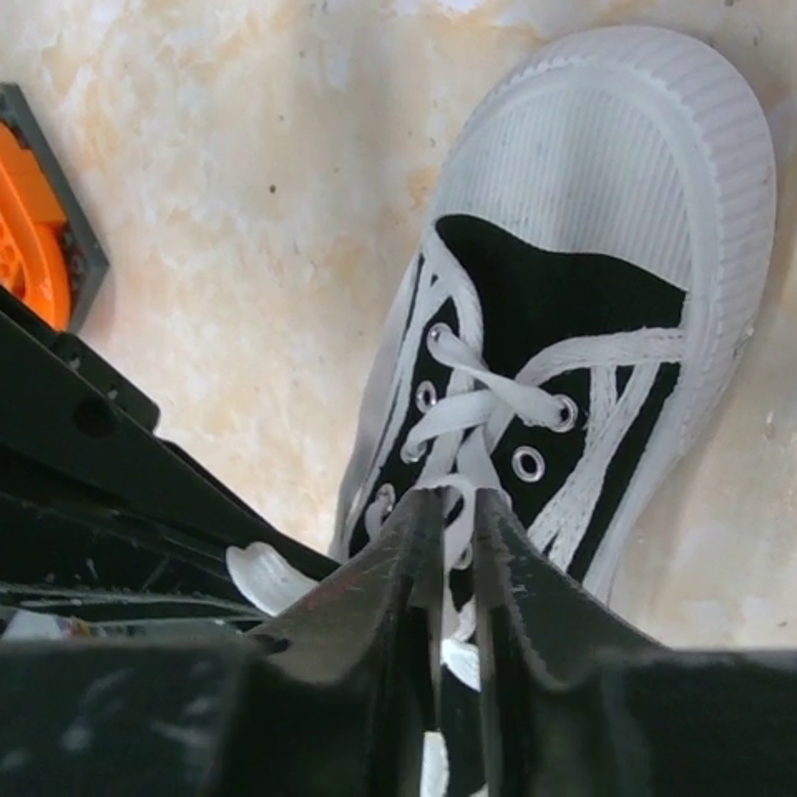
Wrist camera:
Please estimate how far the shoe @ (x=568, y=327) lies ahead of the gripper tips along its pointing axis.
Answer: 4.0 centimetres more.
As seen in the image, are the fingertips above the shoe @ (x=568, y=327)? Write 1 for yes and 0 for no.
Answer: 0.
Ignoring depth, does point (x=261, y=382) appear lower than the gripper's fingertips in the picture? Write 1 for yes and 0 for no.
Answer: 0.
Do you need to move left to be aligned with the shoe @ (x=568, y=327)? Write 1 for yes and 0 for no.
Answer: 0
